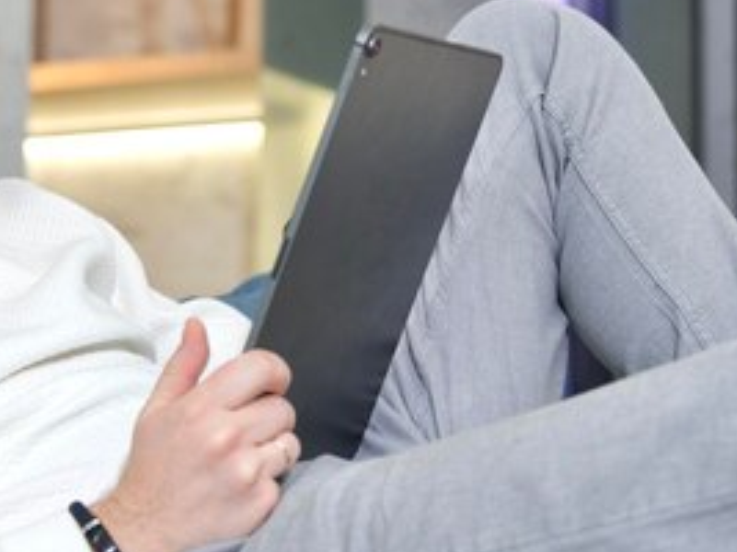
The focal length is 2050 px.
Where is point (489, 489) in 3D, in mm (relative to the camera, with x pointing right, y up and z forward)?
(70, -123, 1180)

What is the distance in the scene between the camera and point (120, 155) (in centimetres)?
506

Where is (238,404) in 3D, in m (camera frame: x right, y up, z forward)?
(-0.08, -0.08, 1.25)

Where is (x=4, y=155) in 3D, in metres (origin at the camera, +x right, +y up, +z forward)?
(-0.59, 0.20, 3.32)

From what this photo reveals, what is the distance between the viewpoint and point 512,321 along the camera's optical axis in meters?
1.61

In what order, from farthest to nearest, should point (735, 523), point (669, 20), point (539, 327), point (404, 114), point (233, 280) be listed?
point (669, 20)
point (233, 280)
point (539, 327)
point (404, 114)
point (735, 523)

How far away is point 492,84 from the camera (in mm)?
1488

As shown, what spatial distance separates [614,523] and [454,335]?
19.8 inches

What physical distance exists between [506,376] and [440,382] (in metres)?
0.05

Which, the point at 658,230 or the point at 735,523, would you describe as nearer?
the point at 735,523

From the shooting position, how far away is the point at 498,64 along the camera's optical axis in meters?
1.48

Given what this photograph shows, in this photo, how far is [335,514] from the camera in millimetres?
1244

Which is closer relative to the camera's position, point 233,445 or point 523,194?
point 233,445

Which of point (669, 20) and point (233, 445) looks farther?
point (669, 20)

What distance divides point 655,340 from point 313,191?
36 cm

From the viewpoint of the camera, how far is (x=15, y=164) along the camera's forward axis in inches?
132

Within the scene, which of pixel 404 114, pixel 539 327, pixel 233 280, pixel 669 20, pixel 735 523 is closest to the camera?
pixel 735 523

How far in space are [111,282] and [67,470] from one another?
35 centimetres

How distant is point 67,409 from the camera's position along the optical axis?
1.44 meters

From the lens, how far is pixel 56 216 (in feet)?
5.81

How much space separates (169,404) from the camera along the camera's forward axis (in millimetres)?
1271

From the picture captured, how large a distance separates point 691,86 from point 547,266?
676 cm

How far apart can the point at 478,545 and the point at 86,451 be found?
0.37 m
